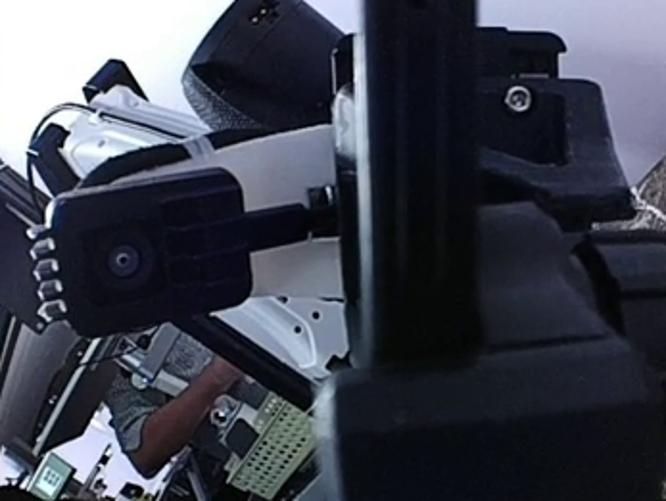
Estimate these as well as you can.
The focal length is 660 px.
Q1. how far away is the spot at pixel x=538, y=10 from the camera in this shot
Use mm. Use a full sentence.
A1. The distance between the lens and the spot at pixel x=538, y=10 is 581 millimeters.

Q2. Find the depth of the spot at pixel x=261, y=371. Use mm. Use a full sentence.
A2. From where the picture was taken, the spot at pixel x=261, y=371 is about 853 millimeters away.

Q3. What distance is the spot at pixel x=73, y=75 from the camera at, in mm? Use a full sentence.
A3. The distance between the lens and the spot at pixel x=73, y=75 is 739 millimeters.

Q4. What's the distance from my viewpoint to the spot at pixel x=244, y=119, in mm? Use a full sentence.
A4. From where the picture was taken, the spot at pixel x=244, y=119 is about 247 millimeters away.

